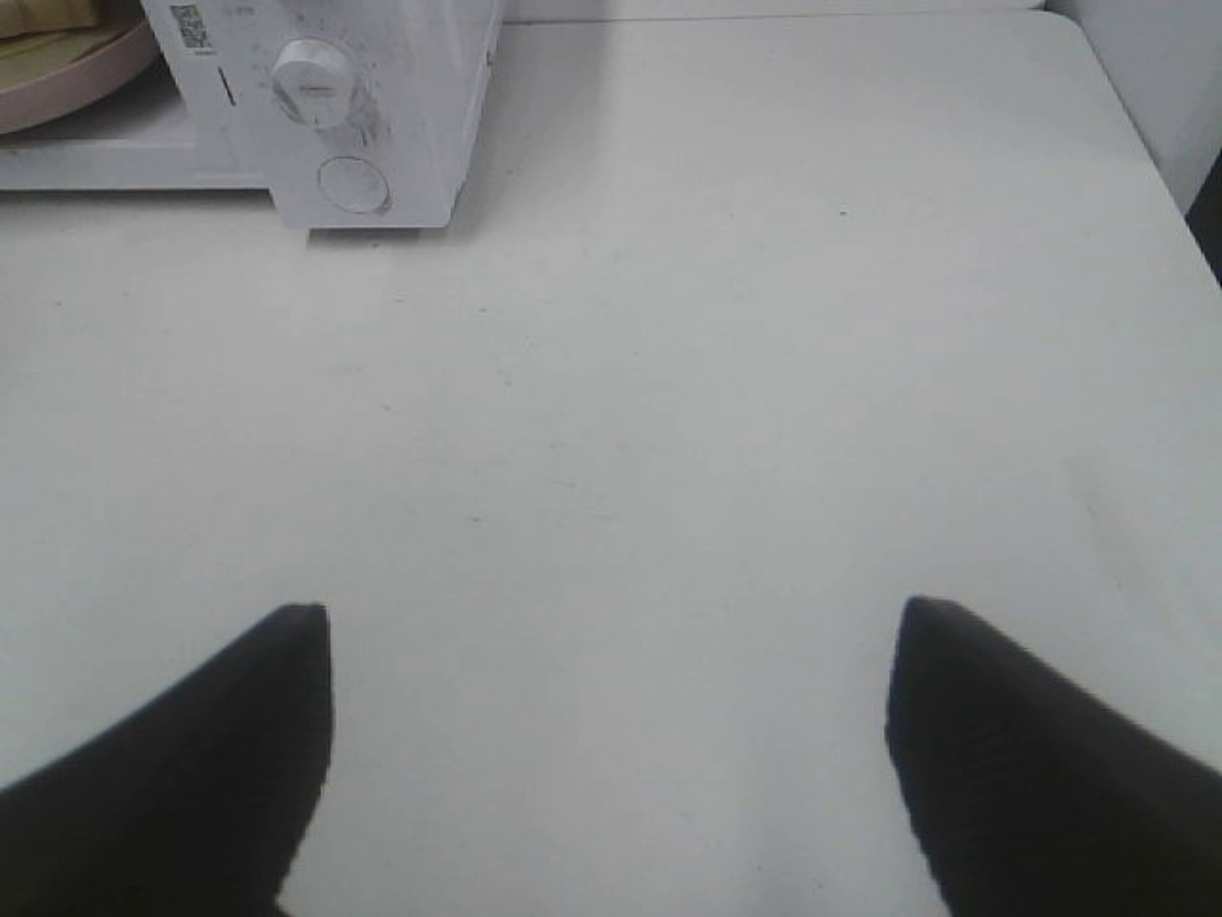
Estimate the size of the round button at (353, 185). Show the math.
Physical size: about 3.5 cm
Edges: (319, 185), (386, 185)
Size in the image = 386 - 319 = 67 px
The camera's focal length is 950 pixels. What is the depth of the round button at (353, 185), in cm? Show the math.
Depth = focal length * physical size / size in the image = 950 * 3.5 / 67 = 49.6 cm
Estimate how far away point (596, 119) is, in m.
0.612
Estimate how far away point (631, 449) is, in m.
0.440
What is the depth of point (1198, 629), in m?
0.374
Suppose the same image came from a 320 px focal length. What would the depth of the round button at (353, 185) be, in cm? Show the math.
Depth = focal length * physical size / size in the image = 320 * 3.5 / 67 = 16.7 cm
